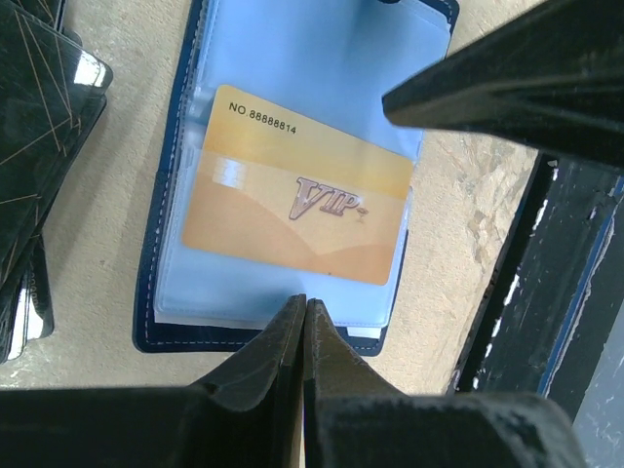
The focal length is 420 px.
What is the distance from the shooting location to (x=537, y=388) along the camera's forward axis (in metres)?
0.259

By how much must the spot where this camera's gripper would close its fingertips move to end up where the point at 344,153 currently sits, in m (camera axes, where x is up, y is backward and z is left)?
(0.056, -0.008, -0.014)

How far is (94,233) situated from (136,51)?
0.060 m

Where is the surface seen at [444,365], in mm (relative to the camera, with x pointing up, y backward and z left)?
(-72, -226, -73)

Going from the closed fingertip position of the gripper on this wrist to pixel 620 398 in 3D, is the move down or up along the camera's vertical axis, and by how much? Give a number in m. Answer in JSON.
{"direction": "down", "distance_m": 0.099}

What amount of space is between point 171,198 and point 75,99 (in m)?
0.038

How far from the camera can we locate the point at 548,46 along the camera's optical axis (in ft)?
0.251

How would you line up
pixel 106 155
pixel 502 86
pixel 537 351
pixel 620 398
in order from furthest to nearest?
pixel 620 398 > pixel 537 351 > pixel 106 155 > pixel 502 86

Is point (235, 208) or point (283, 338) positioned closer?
point (283, 338)

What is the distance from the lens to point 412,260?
0.660 ft

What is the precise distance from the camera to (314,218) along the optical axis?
15.3 cm

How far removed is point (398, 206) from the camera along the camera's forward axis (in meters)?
0.169

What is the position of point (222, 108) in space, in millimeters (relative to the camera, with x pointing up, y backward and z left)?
(40, -136, 29)

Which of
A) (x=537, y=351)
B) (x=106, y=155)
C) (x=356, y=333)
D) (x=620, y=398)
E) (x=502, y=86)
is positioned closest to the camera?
(x=502, y=86)

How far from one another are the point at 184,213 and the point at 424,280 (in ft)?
0.411

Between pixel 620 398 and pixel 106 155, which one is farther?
pixel 620 398

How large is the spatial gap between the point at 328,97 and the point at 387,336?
0.384 feet

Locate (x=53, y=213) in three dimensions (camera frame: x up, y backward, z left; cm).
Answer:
(0.7, -13.4, 8.1)

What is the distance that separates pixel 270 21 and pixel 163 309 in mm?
101

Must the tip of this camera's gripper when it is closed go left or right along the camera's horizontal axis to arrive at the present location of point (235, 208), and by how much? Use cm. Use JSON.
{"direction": "left", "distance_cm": 2.3}

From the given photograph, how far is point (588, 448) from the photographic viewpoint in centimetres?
29.8

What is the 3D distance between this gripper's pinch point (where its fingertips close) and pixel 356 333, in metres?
0.036

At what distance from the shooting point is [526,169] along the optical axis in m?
0.223

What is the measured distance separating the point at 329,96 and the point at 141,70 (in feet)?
0.206

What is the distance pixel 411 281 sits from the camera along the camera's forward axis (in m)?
0.204

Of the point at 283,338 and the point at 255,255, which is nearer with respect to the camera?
the point at 283,338

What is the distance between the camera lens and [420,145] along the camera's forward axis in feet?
0.568
